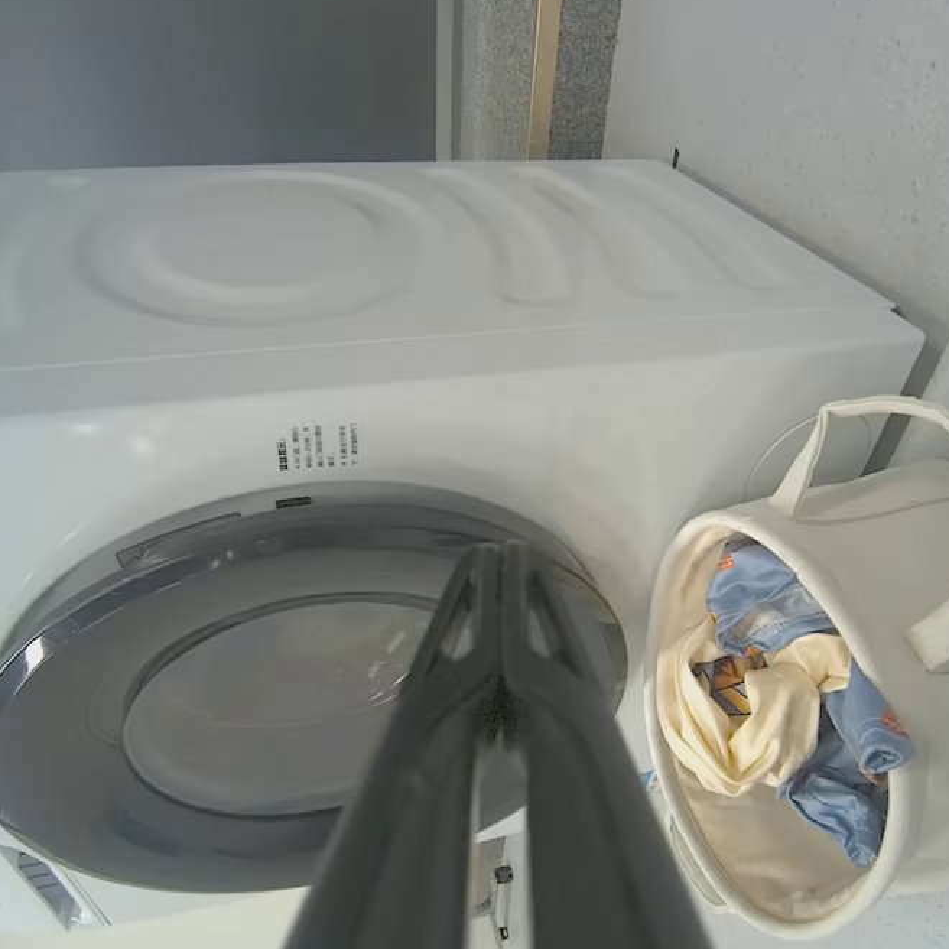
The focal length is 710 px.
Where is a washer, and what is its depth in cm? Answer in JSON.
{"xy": [61, 454], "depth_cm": 38.4}
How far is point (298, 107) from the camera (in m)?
1.064
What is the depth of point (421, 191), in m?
0.633
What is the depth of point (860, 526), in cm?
41.1
